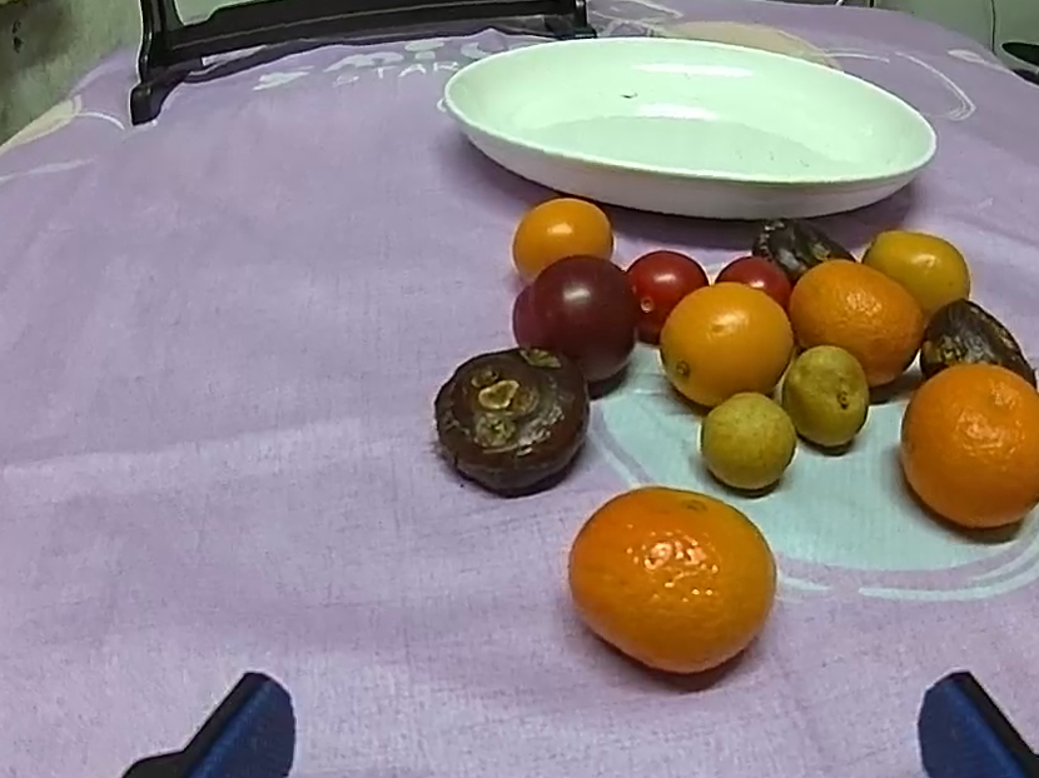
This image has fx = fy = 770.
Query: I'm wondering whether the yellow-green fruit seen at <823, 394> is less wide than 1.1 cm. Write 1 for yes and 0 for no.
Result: 0
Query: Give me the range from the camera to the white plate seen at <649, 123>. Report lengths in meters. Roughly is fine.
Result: The depth is 0.41 m.
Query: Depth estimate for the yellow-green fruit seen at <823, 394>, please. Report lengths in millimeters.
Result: Looks like 211 mm.
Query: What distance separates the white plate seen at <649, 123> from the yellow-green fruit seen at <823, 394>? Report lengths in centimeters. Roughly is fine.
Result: Approximately 27 cm.
